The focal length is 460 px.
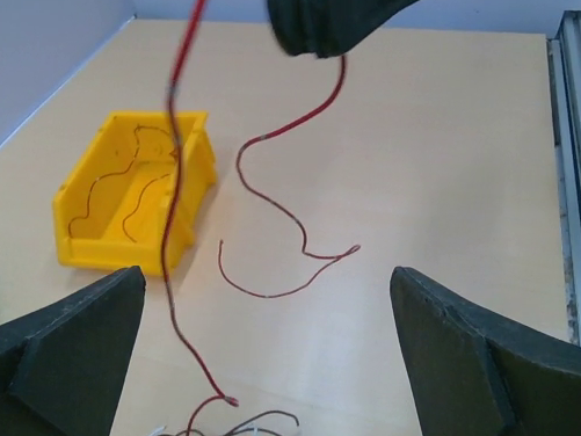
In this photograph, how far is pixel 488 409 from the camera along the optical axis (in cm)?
8.1

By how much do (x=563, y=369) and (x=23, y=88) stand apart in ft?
2.496

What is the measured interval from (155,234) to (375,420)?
242 mm

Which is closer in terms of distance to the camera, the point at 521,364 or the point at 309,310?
the point at 521,364

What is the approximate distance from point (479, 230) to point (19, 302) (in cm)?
46.2

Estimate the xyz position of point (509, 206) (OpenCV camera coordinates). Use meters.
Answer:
(0.221, -0.011, 0.459)

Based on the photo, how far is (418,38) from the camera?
692mm

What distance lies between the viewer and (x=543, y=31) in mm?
693

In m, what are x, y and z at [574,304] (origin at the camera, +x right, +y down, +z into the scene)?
(0.243, 0.074, 0.386)

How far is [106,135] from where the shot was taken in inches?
19.39

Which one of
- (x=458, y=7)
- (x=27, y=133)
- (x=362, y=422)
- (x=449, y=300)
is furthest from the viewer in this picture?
(x=458, y=7)

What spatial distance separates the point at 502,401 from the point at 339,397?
298 millimetres

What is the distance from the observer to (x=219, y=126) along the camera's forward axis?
0.599 metres

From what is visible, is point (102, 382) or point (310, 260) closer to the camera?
point (102, 382)

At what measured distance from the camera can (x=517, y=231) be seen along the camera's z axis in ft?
1.440

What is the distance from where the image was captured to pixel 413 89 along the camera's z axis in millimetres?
605

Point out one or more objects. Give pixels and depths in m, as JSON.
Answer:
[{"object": "yellow bin", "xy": [130, 190], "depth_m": 0.533}]

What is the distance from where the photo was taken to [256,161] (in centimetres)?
54.5
